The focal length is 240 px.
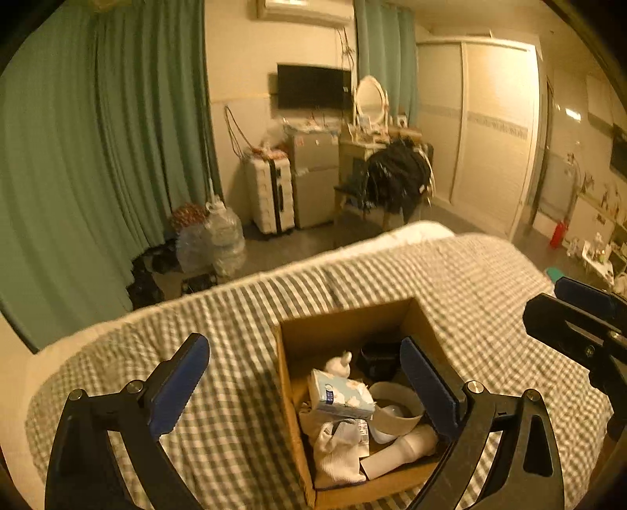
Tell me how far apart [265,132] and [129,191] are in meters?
1.270

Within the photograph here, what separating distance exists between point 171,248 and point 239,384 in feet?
6.161

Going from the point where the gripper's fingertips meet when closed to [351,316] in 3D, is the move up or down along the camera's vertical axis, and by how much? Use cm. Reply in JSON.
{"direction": "down", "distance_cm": 2.5}

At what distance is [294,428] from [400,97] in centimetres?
300.9

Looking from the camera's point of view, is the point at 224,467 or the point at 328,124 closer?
the point at 224,467

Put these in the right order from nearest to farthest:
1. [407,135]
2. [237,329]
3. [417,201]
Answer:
[237,329], [417,201], [407,135]

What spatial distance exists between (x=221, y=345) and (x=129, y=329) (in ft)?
0.665

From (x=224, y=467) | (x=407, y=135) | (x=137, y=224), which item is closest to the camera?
(x=224, y=467)

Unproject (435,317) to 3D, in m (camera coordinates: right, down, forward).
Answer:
(0.245, 0.091, 0.396)

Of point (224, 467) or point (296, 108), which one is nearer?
point (224, 467)

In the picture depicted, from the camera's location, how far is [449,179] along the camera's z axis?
2.228m

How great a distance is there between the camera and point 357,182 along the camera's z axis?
4.461 ft

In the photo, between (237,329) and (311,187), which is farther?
(311,187)

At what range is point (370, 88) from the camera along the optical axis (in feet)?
6.089

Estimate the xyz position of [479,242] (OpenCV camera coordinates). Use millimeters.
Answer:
(540, -82, 599)

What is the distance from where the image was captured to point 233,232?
151.9 centimetres

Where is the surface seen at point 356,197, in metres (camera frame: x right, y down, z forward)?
(0.310, -0.421, 1.354)

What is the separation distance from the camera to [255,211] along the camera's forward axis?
1.886m

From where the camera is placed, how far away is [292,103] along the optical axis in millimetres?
1729

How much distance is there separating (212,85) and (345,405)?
216.4cm

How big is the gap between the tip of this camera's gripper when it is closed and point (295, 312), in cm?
27.8

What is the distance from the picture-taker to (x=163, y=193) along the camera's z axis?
1.777 metres

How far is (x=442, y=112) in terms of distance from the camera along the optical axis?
6.326ft

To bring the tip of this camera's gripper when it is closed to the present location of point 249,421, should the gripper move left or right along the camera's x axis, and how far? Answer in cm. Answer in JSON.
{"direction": "left", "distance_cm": 7.3}

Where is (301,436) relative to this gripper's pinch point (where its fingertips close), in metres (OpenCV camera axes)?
(-0.003, 0.168, 0.110)

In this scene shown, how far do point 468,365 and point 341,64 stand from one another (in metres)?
2.519

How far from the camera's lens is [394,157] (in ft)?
3.977
